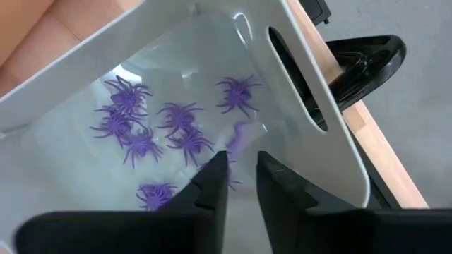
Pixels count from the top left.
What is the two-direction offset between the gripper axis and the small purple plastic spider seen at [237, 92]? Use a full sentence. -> The in-plane displacement from the gripper axis to the small purple plastic spider seen at [237, 92] amounts to 0.1 cm to the left and 2.1 cm up.
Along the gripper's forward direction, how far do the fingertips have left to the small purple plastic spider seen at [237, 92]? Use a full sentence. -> The forward distance from the fingertips along the approach axis to the small purple plastic spider seen at [237, 92] is 6.7 cm.
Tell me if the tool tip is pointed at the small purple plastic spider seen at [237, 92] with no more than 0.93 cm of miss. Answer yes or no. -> No.
